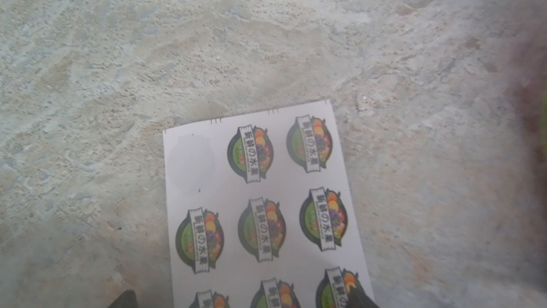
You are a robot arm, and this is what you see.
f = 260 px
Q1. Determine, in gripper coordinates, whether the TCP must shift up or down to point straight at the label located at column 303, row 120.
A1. Up

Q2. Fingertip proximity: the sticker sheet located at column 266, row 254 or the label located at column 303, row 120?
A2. The sticker sheet

